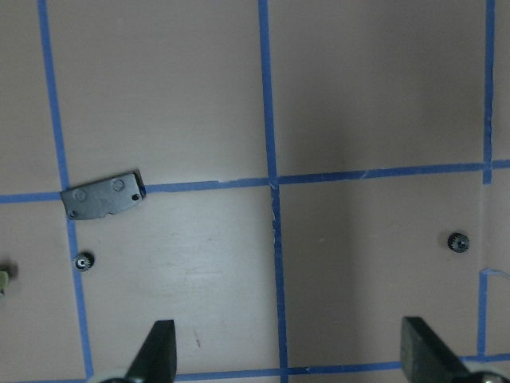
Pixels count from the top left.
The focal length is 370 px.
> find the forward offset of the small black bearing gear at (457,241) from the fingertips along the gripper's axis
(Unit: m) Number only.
0.219
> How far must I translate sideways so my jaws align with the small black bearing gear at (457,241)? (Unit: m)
0.195 to the right
